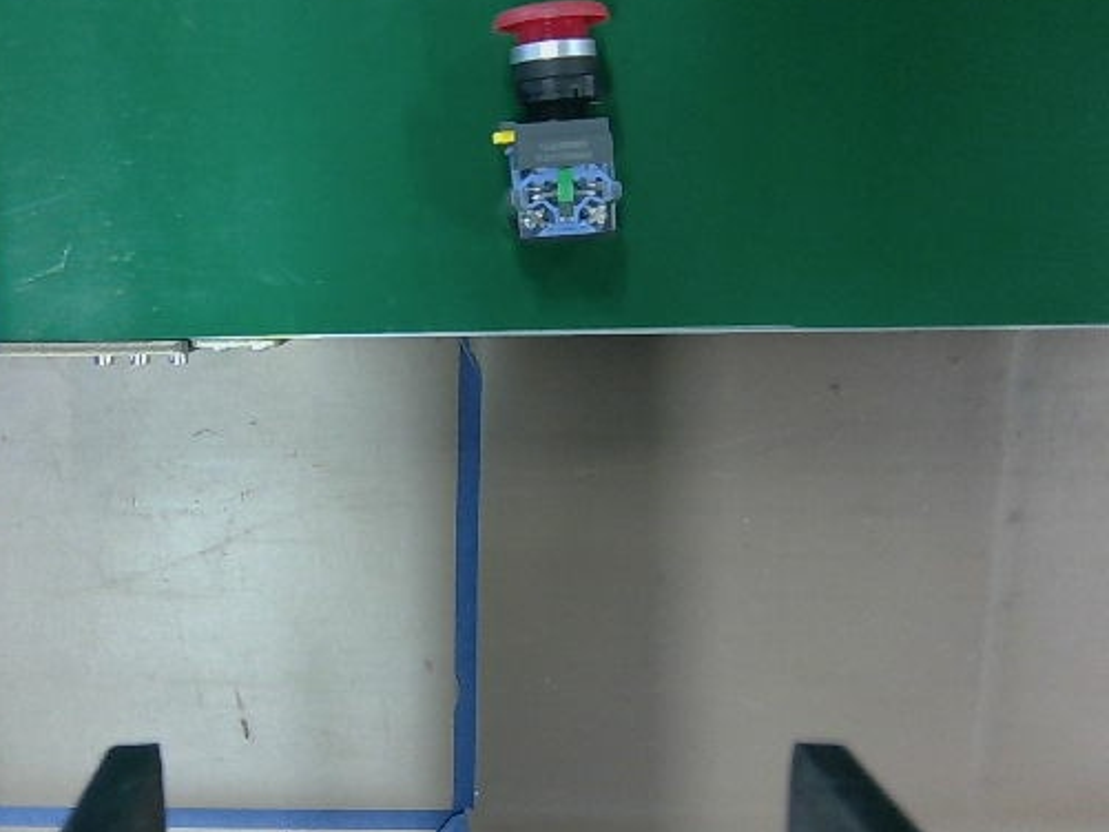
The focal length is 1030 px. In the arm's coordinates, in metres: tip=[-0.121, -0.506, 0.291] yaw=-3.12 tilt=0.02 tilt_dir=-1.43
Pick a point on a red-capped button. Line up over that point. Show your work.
Red-capped button: pixel (541, 21)
Where the gripper would land: (441, 464)
Gap right in the image ≈ 0.036 m
Gap up in the image ≈ 0.170 m
Image right, in the arm's axes = (cos(yaw), sin(yaw)) = (cos(-3.12), sin(-3.12)) = (-1.000, -0.022)
Image up, in the arm's axes = (-sin(yaw), cos(yaw)) = (0.022, -1.000)
Move = gap right × image right + gap up × image up = 0.036 × (-1.000, -0.022) + 0.170 × (0.022, -1.000) = (-0.032, -0.171) m
Goal = tip + move = (-0.121, -0.506) + (-0.032, -0.171) = (-0.153, -0.677) m
Distance to move = √((-0.032)² + (-0.171)²) = 0.174 m
Lined up already (within 0.02 m)? 0.174 ≥ 0.02, so no
